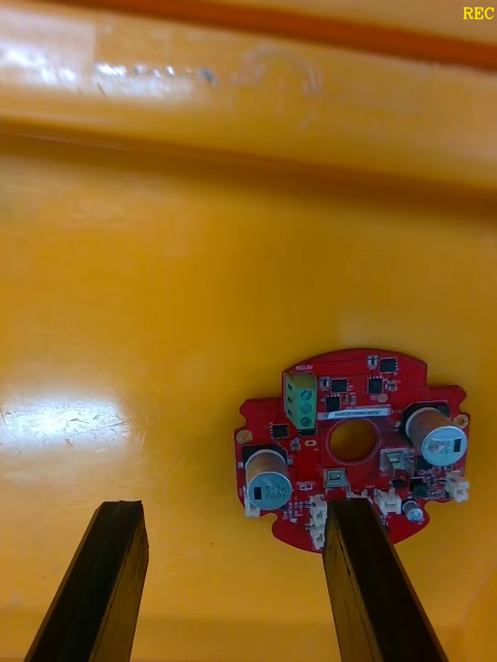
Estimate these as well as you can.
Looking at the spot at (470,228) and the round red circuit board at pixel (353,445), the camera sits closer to the spot at (470,228).
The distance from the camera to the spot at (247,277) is 5.4 inches.
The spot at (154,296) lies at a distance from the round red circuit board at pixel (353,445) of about 3.9 inches.
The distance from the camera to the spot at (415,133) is 2.4 inches.
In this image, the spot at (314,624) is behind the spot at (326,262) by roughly 3.2 inches.
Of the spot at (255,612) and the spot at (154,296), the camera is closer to the spot at (154,296).
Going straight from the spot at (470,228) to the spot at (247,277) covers 3.0 inches.
